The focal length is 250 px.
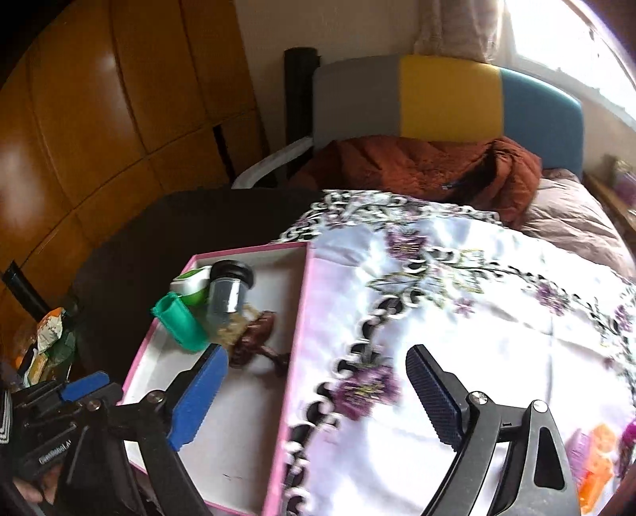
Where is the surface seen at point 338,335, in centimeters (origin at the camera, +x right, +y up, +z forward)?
(2.3, -5.9, 24.7)

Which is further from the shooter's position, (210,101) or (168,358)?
(210,101)

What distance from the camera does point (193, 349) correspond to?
0.814ft

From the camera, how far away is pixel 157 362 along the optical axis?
243 mm

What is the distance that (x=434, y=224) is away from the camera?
1.149ft

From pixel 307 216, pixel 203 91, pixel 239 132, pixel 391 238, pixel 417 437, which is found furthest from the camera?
pixel 239 132

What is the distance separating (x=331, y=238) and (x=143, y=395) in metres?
0.335

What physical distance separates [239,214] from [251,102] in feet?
3.733

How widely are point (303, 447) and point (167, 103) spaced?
48.72 inches

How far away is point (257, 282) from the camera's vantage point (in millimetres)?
314

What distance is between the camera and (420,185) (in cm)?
53.5

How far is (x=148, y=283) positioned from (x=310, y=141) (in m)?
0.870

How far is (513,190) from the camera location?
41.9cm

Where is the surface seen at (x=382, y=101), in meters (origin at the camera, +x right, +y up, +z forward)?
(0.244, 0.650, 0.707)

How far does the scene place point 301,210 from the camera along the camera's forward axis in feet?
1.437

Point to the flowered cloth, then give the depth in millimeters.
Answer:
(477, 317), 226 millimeters

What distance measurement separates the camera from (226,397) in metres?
0.205

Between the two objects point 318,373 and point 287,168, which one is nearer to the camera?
point 318,373
